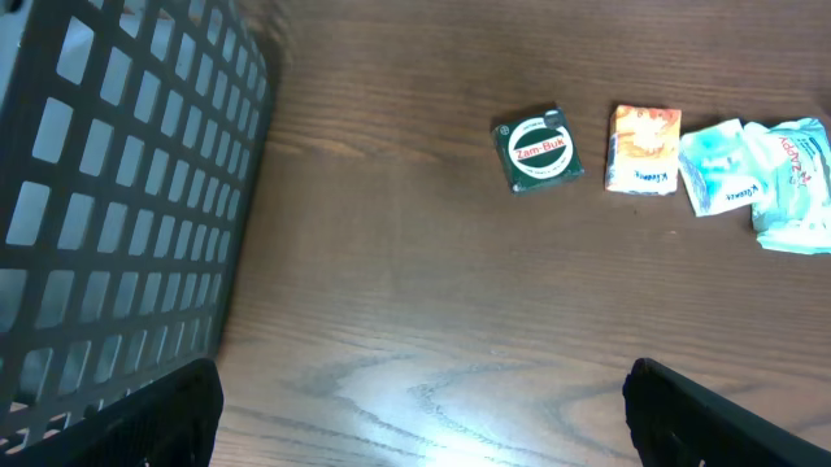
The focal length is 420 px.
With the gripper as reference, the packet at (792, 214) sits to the right.
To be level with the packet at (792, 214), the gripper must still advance 243 mm.
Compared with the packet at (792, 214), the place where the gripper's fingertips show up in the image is lower.
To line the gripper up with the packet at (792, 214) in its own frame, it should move 306 mm to the right and 63 mm down.
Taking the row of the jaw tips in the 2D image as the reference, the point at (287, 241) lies above it.
